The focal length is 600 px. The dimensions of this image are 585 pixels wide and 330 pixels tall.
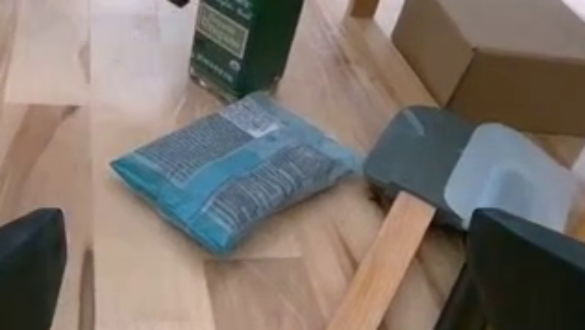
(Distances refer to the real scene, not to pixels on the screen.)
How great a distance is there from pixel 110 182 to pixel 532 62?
0.788 ft

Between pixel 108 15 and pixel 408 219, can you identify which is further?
pixel 108 15

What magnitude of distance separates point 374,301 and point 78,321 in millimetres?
110

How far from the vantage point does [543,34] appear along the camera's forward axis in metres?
0.38

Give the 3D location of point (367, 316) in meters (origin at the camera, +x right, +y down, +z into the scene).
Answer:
(0.027, 0.056, 0.231)

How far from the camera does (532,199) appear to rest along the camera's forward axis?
297 millimetres

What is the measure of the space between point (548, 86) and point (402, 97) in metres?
0.08

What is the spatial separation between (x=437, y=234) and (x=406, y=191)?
2.5cm

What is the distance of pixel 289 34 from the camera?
328mm

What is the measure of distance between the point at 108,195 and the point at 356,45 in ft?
0.73

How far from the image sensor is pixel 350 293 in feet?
0.78

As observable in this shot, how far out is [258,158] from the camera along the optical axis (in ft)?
0.89

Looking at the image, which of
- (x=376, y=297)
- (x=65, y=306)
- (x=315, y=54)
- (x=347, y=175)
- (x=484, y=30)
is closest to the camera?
(x=65, y=306)

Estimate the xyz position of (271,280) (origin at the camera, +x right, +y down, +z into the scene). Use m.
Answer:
(-0.009, 0.047, 0.247)

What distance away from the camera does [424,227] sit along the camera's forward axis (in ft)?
0.89

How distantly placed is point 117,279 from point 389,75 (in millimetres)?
232

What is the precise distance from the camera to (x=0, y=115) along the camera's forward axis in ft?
0.91

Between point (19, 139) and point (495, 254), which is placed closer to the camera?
point (495, 254)

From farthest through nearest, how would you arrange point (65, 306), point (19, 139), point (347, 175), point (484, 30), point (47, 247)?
point (484, 30), point (347, 175), point (19, 139), point (65, 306), point (47, 247)

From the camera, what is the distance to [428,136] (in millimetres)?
316

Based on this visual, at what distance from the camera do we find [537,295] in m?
0.09

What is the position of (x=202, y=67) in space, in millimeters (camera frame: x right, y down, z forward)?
(-50, -54, 330)

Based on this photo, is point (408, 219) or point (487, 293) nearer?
point (487, 293)
